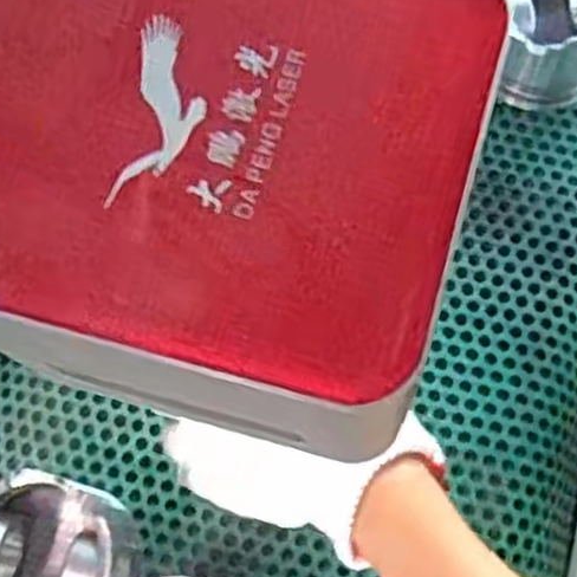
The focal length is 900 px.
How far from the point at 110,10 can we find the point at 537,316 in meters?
0.44

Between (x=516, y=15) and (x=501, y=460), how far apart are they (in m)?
0.28

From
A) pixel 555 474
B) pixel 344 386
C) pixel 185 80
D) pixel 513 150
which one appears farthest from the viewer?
pixel 513 150

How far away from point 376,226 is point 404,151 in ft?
0.06

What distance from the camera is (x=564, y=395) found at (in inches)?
22.57

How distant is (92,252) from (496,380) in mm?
426

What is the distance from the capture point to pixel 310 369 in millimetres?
170

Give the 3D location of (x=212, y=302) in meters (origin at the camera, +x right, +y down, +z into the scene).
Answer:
(-0.015, 0.003, 0.176)

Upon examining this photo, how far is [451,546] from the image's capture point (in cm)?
38.3

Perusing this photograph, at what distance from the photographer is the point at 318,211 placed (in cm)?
18.5

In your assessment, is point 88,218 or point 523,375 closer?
point 88,218

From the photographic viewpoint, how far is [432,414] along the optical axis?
0.56 metres

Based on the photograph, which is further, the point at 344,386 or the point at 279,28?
the point at 279,28

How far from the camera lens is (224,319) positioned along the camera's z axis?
0.17 m

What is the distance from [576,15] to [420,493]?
382 millimetres

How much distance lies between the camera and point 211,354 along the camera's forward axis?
172 mm

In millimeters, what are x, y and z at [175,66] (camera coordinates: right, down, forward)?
(-24, -47, 193)

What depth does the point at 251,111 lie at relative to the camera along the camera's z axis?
189 mm

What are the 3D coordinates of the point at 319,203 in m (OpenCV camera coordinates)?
(0.007, -0.017, 0.186)

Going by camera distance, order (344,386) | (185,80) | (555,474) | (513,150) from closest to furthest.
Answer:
(344,386), (185,80), (555,474), (513,150)

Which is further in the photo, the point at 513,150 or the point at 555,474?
the point at 513,150

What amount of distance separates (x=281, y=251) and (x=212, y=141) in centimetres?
2.8

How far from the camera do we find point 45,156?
190mm
